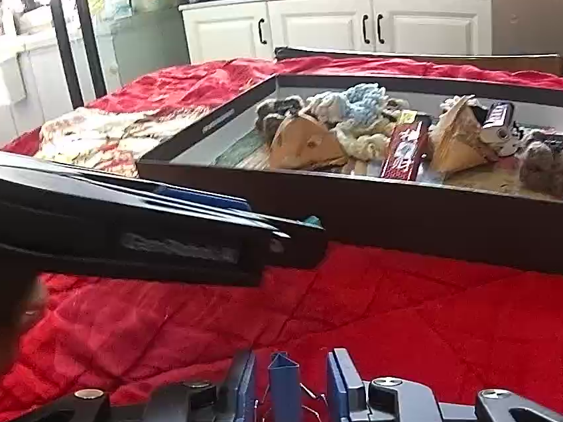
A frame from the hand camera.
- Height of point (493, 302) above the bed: 0 mm.
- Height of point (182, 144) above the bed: 27 mm.
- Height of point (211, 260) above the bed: 81 mm.
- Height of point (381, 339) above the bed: 0 mm.
